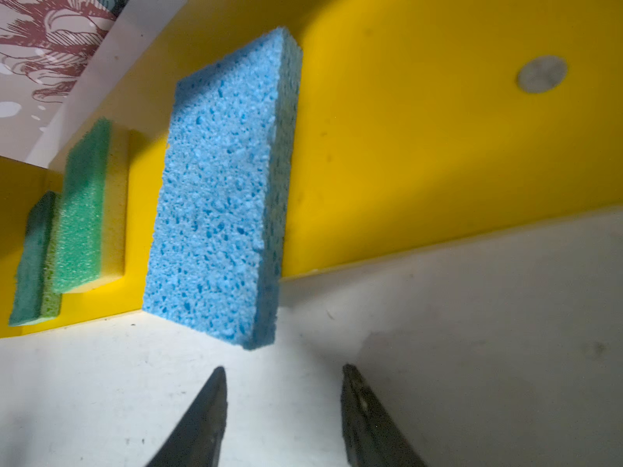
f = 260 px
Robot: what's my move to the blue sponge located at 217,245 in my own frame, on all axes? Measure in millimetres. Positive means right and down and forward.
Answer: -29, -34, 33
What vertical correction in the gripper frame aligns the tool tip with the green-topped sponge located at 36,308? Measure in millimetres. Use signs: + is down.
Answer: 71
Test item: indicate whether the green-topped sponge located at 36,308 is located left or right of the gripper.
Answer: left
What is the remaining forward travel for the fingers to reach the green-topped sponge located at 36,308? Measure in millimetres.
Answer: 112
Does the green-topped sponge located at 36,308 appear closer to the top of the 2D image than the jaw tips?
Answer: yes
